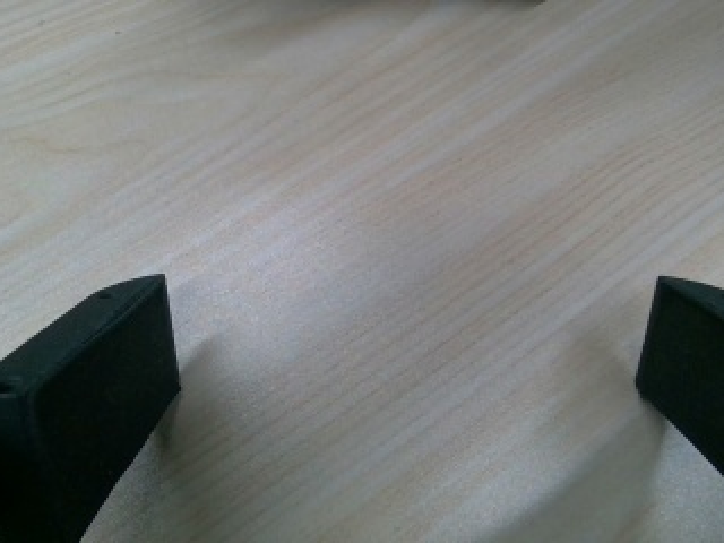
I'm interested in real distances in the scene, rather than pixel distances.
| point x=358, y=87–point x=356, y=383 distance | 0.075 m. |
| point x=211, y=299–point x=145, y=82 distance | 0.064 m. |
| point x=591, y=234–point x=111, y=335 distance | 0.098 m. |
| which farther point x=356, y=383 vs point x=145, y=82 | Point x=145, y=82. |
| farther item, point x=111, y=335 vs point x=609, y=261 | Point x=609, y=261. |
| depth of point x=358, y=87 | 0.125 m. |
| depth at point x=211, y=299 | 0.099 m. |
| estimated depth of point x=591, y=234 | 0.110 m. |
